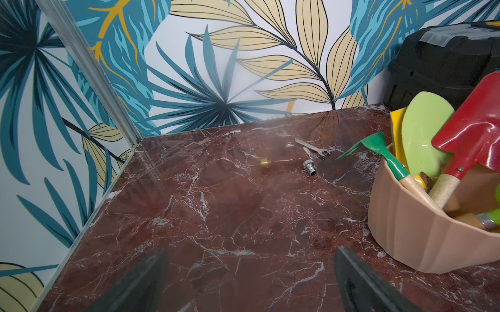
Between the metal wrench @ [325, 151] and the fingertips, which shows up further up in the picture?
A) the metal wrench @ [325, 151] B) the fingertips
A)
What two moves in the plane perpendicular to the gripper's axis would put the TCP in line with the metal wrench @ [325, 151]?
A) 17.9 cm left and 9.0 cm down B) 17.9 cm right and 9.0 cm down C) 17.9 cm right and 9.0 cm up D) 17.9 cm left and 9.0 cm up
B)
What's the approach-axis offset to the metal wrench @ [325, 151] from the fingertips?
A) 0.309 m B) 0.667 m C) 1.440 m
A)
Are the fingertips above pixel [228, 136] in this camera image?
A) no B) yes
A)
